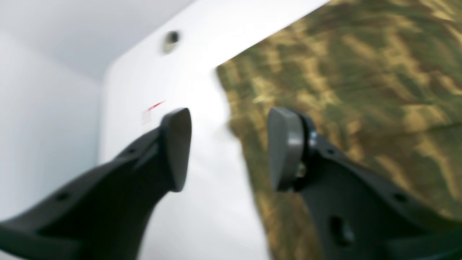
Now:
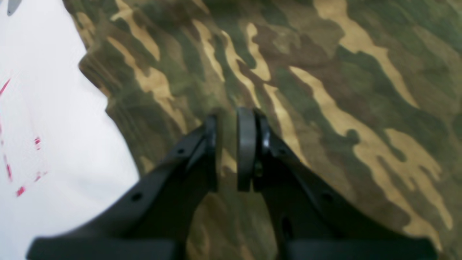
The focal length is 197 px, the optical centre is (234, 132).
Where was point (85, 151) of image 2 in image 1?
[215, 158]
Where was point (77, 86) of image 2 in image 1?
[217, 116]
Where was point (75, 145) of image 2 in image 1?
[209, 152]
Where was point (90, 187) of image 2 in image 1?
[214, 181]
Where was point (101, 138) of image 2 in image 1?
[229, 152]
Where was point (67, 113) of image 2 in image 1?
[206, 131]
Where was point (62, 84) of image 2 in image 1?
[207, 113]
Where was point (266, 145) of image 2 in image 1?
on the gripper
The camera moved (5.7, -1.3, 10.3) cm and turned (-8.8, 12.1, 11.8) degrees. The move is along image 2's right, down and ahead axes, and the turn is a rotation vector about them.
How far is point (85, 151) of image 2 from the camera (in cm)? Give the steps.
Same point in image 1: (215, 158)
Lens distortion: small
Corrected for the turn = (215, 158) rotated by (8.8, -12.1, -11.8) degrees = (175, 136)
Shift in x = 175 − 85 = 90 px
Pixels from centre = 175 − 234 = -59 px
Depth = (focal length × move right − pixels from centre × move ahead) / shift = (197 × 5.7 − (-59) × 10.3) / 90 = (1122.9 − (-607.7)) / 90 = 1730.6 / 90 = 19.2 cm
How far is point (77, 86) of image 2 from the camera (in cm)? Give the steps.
Same point in image 1: (217, 116)
Lens distortion: small
Corrected for the turn = (217, 116) rotated by (8.8, -12.1, -11.8) degrees = (166, 92)
Shift in x = 166 − 77 = 89 px
Pixels from centre = 166 − 234 = -68 px
Depth = (focal length × move right − pixels from centre × move ahead) / shift = (197 × 5.7 − (-68) × 10.3) / 89 = (1122.9 − (-700.4)) / 89 = 1823.3 / 89 = 20.5 cm
